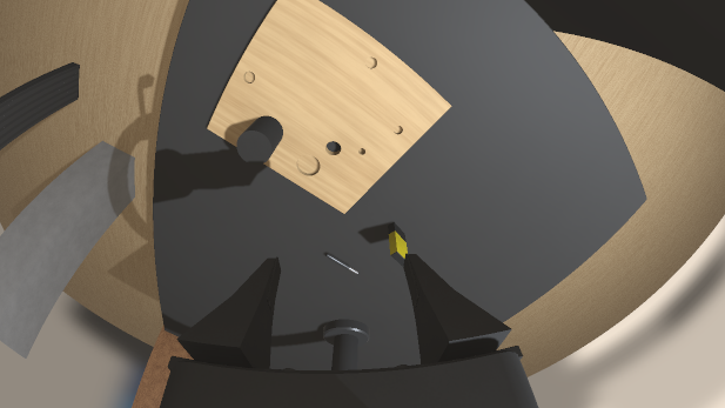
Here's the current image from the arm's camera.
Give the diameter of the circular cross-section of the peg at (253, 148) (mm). 33
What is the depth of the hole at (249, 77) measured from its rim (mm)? 5
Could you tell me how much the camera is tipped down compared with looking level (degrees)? 54
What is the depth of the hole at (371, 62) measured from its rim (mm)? 3
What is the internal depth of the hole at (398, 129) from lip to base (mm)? 4
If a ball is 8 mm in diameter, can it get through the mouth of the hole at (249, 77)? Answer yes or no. yes
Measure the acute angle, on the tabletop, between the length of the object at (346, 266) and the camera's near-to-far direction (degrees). 48
